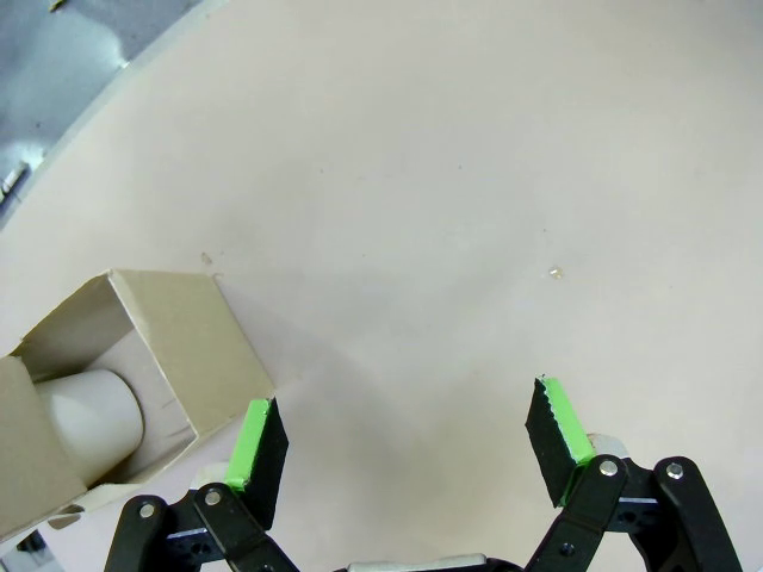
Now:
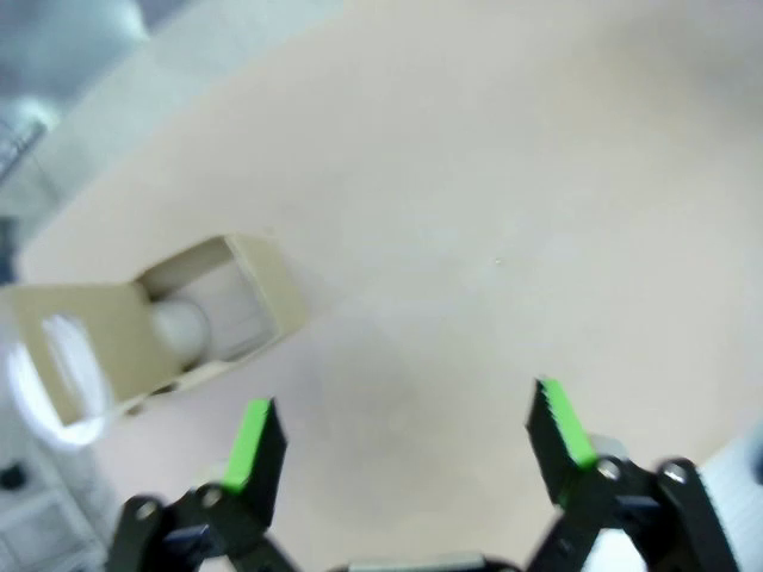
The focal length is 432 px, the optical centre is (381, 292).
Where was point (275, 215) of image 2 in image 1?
[213, 238]
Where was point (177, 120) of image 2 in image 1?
[93, 128]
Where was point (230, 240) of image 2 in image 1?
[114, 279]
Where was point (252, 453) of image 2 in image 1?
on the gripper
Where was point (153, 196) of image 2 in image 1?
[68, 229]
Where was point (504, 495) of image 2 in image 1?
out of view
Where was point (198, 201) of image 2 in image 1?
[117, 230]
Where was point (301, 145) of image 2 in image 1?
[243, 134]
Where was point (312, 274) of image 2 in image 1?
[271, 322]
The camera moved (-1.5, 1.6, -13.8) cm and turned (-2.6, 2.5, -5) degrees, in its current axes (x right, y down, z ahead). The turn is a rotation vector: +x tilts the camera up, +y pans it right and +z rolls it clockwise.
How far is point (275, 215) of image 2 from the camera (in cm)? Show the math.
Match in image 1: (213, 238)
Lens distortion: too large to triangulate
Depth by eye ≈ 38.6 cm
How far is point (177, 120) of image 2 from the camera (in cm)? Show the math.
Match in image 1: (93, 128)
Lens distortion: too large to triangulate
Depth by eye ≈ 39.7 cm
